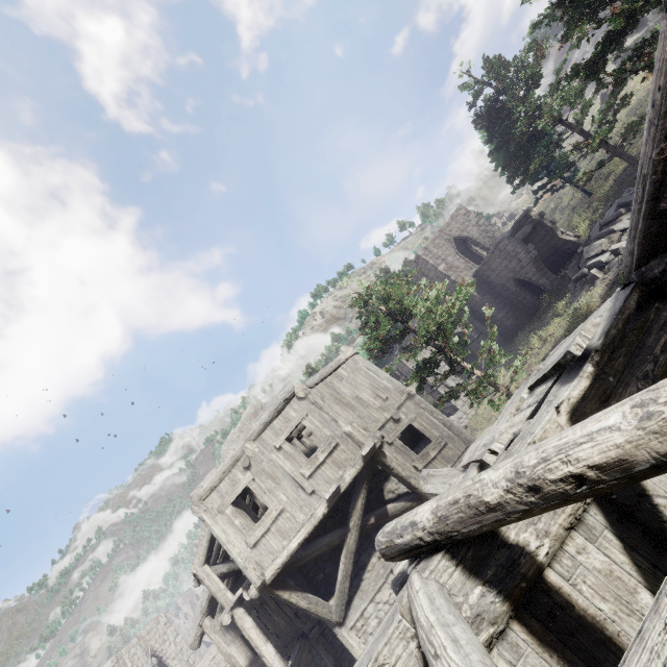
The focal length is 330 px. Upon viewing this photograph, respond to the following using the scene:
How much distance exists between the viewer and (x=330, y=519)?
1117cm

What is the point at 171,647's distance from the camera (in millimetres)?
24125

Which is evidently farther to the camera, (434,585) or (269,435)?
(269,435)

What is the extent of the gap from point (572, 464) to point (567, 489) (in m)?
0.22

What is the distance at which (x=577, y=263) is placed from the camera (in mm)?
19688

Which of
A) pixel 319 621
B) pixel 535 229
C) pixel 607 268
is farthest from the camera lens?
pixel 535 229

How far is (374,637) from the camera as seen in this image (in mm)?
3438

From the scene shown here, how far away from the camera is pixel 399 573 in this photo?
4.91 metres

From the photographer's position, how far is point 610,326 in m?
3.96

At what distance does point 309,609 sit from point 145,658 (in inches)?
864

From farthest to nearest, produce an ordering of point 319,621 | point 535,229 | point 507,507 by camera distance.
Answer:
1. point 535,229
2. point 319,621
3. point 507,507

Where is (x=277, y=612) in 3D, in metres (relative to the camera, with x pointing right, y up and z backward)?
(-2.13, -10.66, -12.75)

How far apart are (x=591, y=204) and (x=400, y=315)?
1901cm

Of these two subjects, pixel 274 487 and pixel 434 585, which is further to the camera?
pixel 274 487

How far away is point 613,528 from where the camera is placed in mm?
3502

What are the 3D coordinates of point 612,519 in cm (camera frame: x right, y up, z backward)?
(295, -197, -353)

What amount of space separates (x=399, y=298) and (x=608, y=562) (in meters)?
12.2

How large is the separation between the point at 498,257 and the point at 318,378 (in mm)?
16747

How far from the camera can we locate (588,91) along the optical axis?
5594cm

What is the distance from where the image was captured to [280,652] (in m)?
12.5

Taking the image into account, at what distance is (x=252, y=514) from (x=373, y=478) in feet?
14.4

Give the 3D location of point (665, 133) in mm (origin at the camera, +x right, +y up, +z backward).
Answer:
(3077, 1850, -3092)

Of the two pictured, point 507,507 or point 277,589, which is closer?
point 507,507
